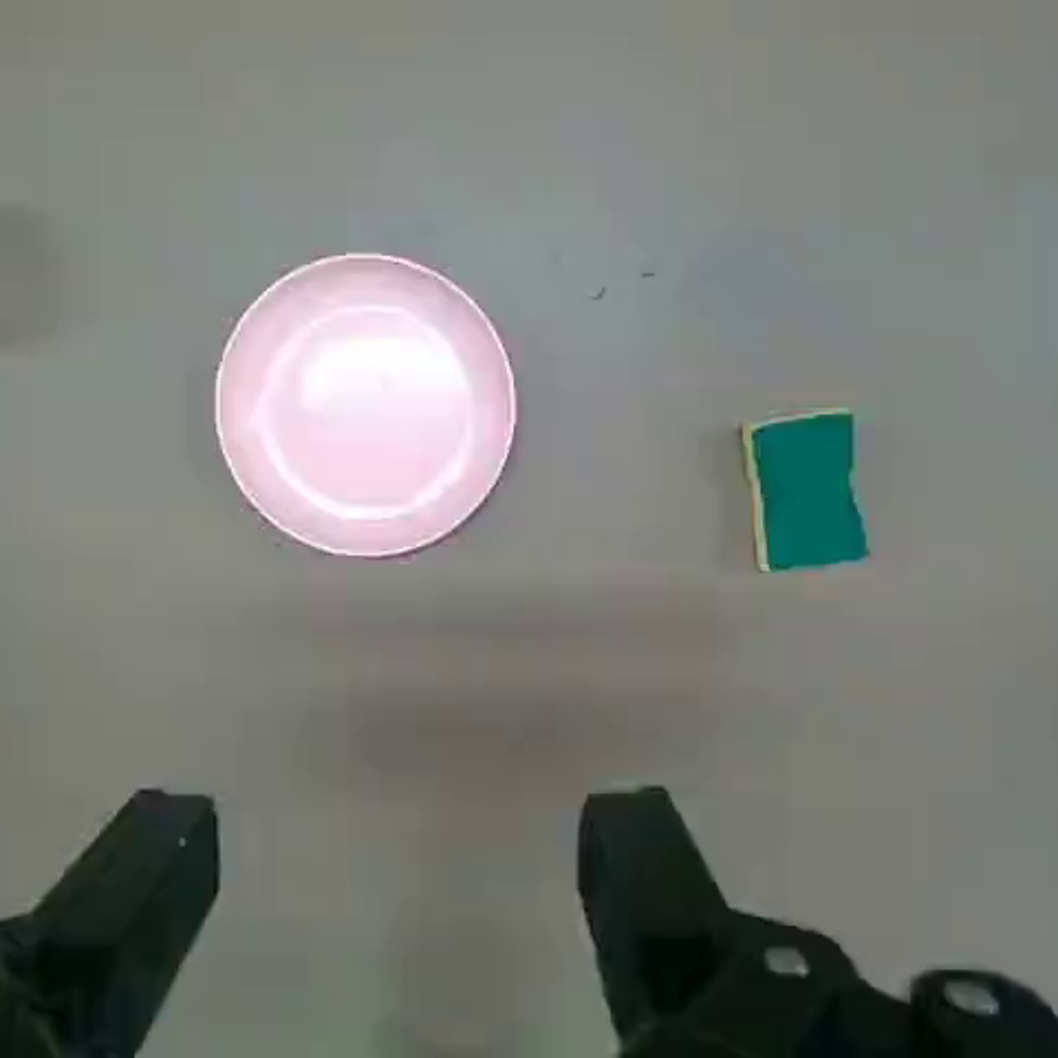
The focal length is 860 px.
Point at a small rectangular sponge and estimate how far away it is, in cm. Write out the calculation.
Location: (805, 492)
Edges: (796, 415), (814, 568)
Span in the image = sqrt((814 - 796)^2 + (568 - 415)^2) = 154 px
Real span: about 10.3 cm
Depth = focal length * real span / span in the image = 860 * 10.3 / 154 = 57.5 cm
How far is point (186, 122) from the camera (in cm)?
56.4
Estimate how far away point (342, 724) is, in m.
0.611
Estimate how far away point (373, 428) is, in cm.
58.5
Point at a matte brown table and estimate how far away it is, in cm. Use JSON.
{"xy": [981, 199], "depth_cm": 56.5}
